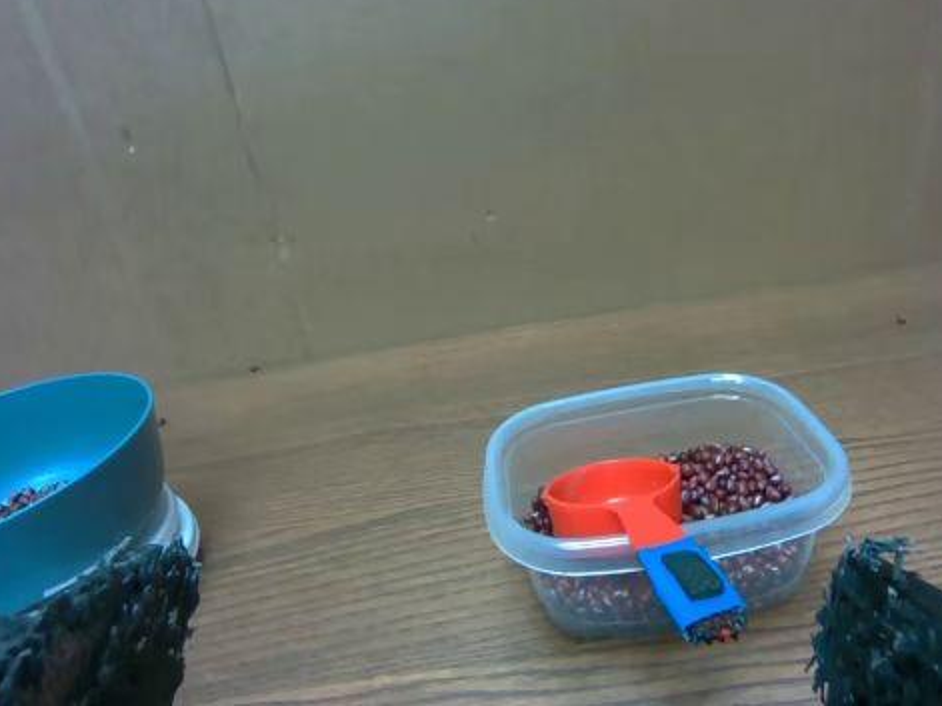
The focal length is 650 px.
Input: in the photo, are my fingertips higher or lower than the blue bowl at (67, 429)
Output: Lower
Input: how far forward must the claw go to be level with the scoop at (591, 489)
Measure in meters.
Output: 0.203 m
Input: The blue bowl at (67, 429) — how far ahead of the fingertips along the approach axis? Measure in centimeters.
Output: 27.7 cm
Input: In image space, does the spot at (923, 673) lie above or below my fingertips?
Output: Below
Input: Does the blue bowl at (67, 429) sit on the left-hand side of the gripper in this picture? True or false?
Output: True
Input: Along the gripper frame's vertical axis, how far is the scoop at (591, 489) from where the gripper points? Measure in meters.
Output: 0.137 m down
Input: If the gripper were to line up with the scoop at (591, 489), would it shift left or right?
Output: Right
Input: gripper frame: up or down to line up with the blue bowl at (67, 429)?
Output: Down
